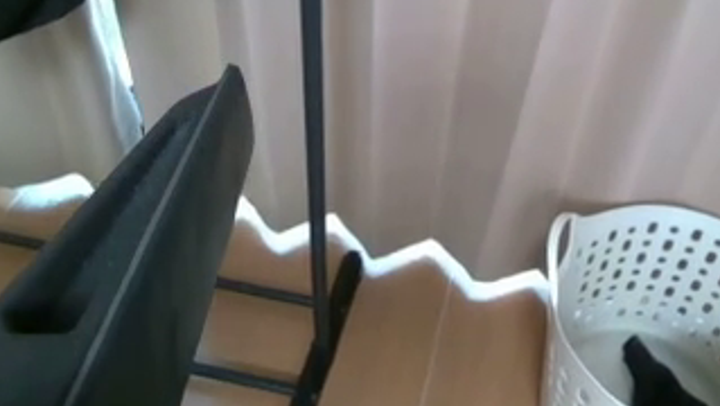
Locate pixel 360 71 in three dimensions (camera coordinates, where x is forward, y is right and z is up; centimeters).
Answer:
(107.5, 0.1, 19.6)

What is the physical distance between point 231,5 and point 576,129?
53.8 centimetres

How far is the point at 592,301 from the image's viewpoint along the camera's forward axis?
1.200m

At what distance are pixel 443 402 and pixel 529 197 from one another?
1.195 feet

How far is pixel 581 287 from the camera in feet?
3.713

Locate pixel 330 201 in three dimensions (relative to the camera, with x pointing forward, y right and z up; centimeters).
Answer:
(139.4, -5.2, 0.3)

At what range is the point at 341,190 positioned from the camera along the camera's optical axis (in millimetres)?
1328

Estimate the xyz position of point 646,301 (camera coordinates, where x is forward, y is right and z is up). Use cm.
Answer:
(121.2, 49.5, -17.2)

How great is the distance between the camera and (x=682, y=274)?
1.146 meters

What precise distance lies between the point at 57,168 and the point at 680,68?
1.142m

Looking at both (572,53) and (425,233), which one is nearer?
(572,53)

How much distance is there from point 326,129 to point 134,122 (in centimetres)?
33.3

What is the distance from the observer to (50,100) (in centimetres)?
133.7

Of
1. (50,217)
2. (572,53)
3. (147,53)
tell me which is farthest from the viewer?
(50,217)

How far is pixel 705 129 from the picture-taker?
962mm

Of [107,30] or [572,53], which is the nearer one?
[572,53]

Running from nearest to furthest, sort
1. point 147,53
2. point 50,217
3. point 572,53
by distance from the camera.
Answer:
1. point 572,53
2. point 147,53
3. point 50,217

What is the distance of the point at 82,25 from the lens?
1.164 metres

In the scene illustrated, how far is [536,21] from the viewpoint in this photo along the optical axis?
90.0 centimetres

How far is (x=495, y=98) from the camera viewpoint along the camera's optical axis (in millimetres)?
1042

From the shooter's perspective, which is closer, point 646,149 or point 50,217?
point 646,149

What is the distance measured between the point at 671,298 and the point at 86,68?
1044 millimetres

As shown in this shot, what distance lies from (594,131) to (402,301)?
49.2cm
